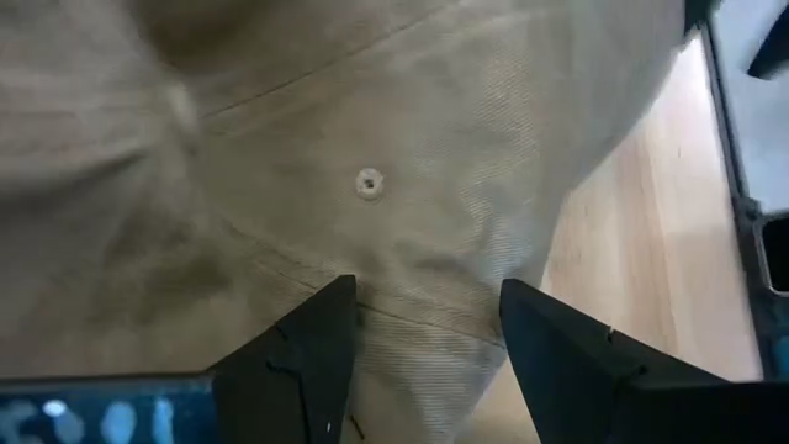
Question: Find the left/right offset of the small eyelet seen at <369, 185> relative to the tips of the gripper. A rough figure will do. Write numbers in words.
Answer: left: nineteen millimetres

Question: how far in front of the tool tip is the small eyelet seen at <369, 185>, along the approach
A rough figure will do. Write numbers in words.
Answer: twenty-three millimetres

